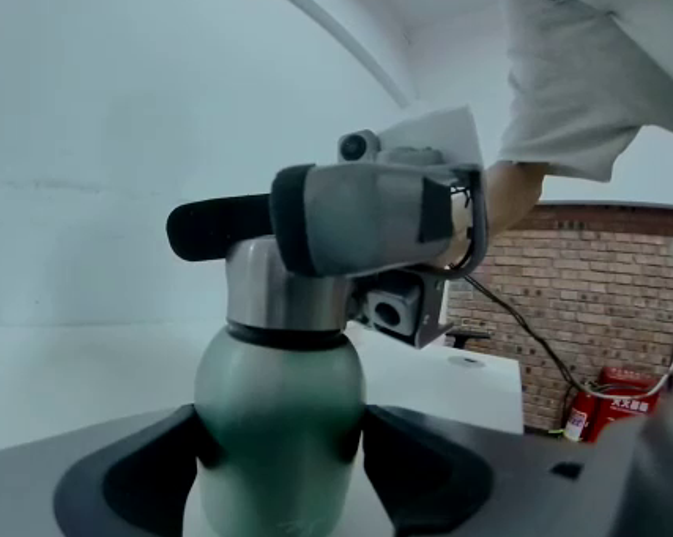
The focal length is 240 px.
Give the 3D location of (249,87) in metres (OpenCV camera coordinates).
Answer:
(-0.236, -0.568, 0.615)

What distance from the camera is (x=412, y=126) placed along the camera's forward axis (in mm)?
145

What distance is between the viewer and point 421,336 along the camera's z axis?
0.503 feet

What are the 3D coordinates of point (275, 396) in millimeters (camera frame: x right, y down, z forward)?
(-21, 47, 77)

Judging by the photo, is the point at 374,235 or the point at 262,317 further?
the point at 262,317

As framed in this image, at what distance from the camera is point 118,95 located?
1.093 feet

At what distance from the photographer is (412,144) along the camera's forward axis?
0.146m

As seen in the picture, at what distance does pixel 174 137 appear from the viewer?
0.448 m

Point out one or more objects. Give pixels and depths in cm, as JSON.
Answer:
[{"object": "travel cup", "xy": [279, 440], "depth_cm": 7.5}]

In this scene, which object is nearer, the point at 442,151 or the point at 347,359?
the point at 347,359

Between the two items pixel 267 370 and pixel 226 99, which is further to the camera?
pixel 226 99

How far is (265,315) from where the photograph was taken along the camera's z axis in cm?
8.6

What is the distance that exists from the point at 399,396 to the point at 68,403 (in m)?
0.345

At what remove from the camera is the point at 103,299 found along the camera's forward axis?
0.326 metres

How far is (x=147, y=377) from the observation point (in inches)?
7.73

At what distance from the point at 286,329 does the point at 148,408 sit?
18.3cm

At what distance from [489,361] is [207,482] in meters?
0.507

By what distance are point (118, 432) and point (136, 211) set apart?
0.513 m
